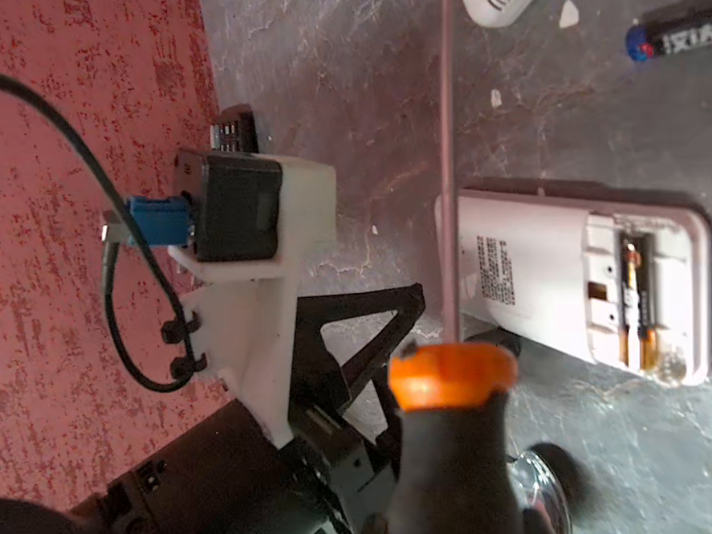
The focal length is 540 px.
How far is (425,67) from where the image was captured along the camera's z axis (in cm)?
26.0

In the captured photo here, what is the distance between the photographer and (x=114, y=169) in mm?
649

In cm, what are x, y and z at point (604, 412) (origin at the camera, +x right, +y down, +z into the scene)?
(9.9, 5.3, 20.3)

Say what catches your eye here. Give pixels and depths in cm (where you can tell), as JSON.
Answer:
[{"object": "white remote control", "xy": [525, 274], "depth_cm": 20.2}, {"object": "orange-and-black screwdriver", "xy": [451, 433]}]

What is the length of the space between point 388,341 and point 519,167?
113 mm

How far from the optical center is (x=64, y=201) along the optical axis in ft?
2.079

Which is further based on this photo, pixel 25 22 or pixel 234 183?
pixel 25 22

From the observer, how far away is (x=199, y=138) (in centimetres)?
68.3

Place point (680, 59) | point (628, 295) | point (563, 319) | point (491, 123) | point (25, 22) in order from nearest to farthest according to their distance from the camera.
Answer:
point (680, 59)
point (628, 295)
point (563, 319)
point (491, 123)
point (25, 22)

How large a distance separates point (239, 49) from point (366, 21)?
25.0 centimetres

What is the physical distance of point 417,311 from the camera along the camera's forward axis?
0.283m

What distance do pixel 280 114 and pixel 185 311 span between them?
0.301 meters

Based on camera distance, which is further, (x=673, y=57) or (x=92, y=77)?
(x=92, y=77)

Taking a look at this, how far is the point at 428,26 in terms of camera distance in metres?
0.251

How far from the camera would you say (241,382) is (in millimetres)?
206

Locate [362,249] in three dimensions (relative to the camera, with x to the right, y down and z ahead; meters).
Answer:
(0.007, -0.012, 0.370)

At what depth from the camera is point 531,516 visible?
0.292ft

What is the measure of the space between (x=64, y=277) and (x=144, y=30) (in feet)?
0.884
